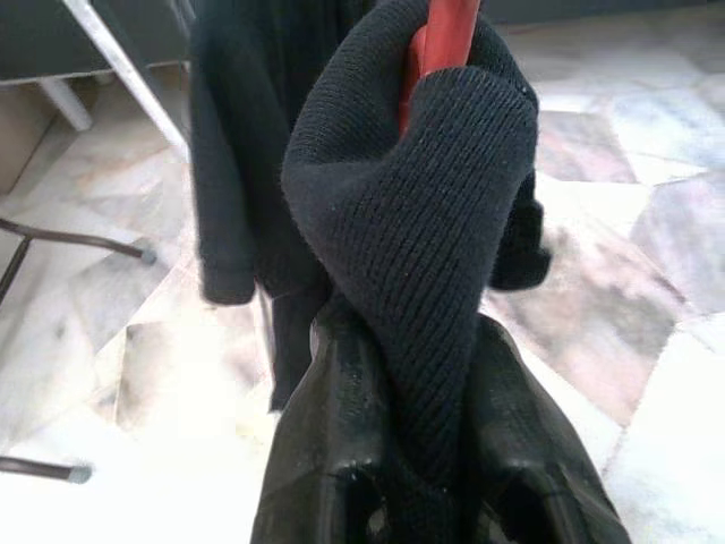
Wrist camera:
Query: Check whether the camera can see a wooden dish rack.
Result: No.
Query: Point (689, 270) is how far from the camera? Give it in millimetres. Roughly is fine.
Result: ~890 mm.
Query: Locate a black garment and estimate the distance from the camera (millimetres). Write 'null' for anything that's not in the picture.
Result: (419, 226), 61 mm
